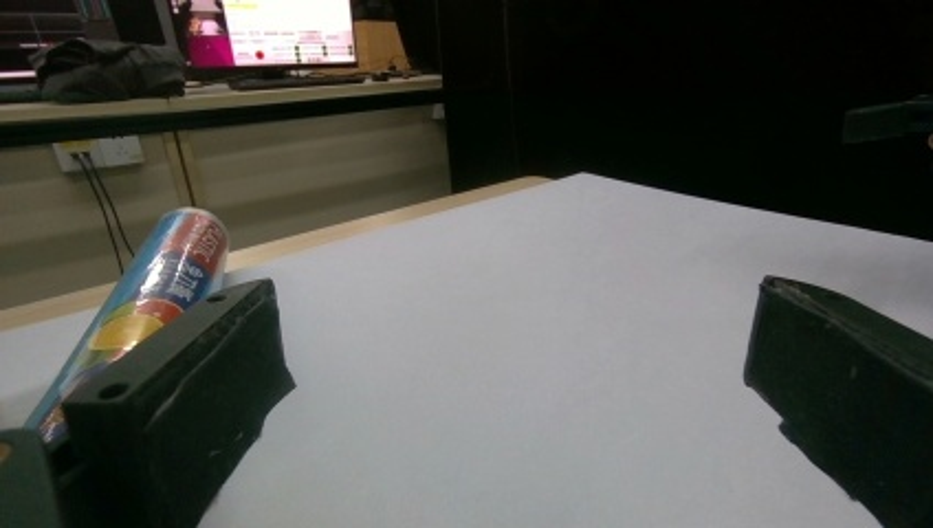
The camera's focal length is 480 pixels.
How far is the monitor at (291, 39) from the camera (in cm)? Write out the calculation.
True size ≈ 64.4 cm
Edges: (177, 39), (353, 39)
Size in the image = 353 − 177 = 176 px
Distance = focal length × true size ÷ size in the image = 480 × 64.4 ÷ 176 = 175.6 cm
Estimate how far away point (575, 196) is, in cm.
62.2
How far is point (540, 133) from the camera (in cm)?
122.7
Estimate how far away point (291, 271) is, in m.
0.424
